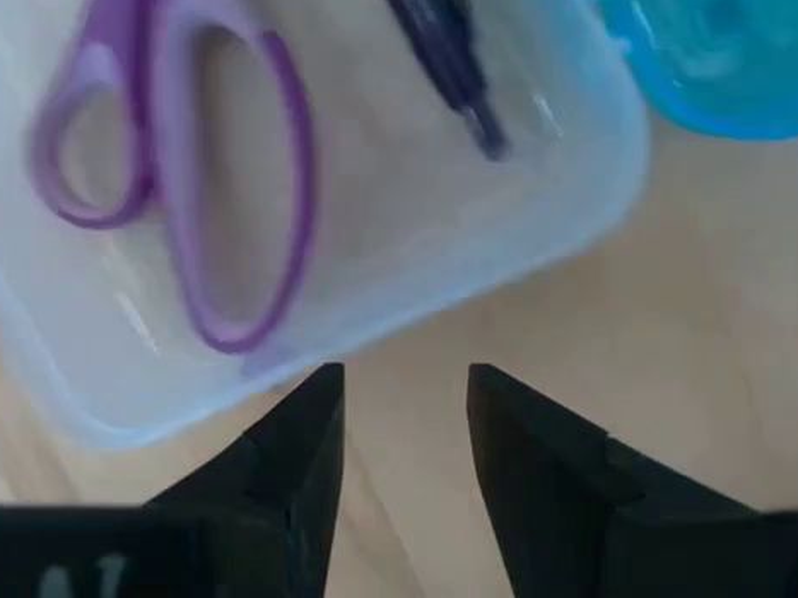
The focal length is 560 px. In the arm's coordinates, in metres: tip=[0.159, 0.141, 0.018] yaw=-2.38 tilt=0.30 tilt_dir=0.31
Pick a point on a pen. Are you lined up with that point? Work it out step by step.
Pen: pixel (429, 7)
Going straight down, the gripper lands at: (426, 344)
Offset right in the image ~ -0.001 m
Offset up in the image ~ 0.073 m
Image right, in the arm's axes = (cos(yaw), sin(yaw)) = (cos(-2.38), sin(-2.38)) = (-0.724, -0.690)
Image up, in the arm's axes = (-sin(yaw), cos(yaw)) = (0.690, -0.724)
Move = offset right * image right + offset up * image up = -0.001 * (-0.724, -0.690) + 0.073 * (0.690, -0.724) = (0.051, -0.052) m
Goal = tip + move = (0.159, 0.141) + (0.051, -0.052) = (0.210, 0.089) m
Distance to move = sqrt(0.051**2 + (-0.052)**2) = 0.073 m
Lined up (within 0.02 m)? 0.073 >= 0.02, so no
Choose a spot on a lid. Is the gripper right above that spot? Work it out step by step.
Lid: pixel (762, 58)
Going straight down, the gripper lands at: (426, 344)
Offset right in the image ~ 0.063 m
Offset up in the image ~ 0.062 m
Image right, in the arm's axes = (cos(yaw), sin(yaw)) = (cos(-2.38), sin(-2.38)) = (-0.724, -0.690)
Image up, in the arm's axes = (-sin(yaw), cos(yaw)) = (0.690, -0.724)
Move = offset right * image right + offset up * image up = 0.063 * (-0.724, -0.690) + 0.062 * (0.690, -0.724) = (-0.003, -0.088) m
Goal = tip + move = (0.159, 0.141) + (-0.003, -0.088) = (0.156, 0.053) m
Distance to move = sqrt((-0.003)**2 + (-0.088)**2) = 0.088 m
Lined up (within 0.02 m)? 0.088 >= 0.02, so no
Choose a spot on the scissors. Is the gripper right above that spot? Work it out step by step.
Scissors: pixel (147, 17)
Going straight down, the gripper lands at: (426, 344)
Offset right in the image ~ -0.063 m
Offset up in the image ~ 0.073 m
Image right, in the arm's axes = (cos(yaw), sin(yaw)) = (cos(-2.38), sin(-2.38)) = (-0.724, -0.690)
Image up, in the arm's axes = (-sin(yaw), cos(yaw)) = (0.690, -0.724)
Move = offset right * image right + offset up * image up = -0.063 * (-0.724, -0.690) + 0.073 * (0.690, -0.724) = (0.096, -0.009) m
Goal = tip + move = (0.159, 0.141) + (0.096, -0.009) = (0.255, 0.132) m
Distance to move = sqrt(0.096**2 + (-0.009)**2) = 0.096 m
Lined up (within 0.02 m)? 0.096 >= 0.02, so no
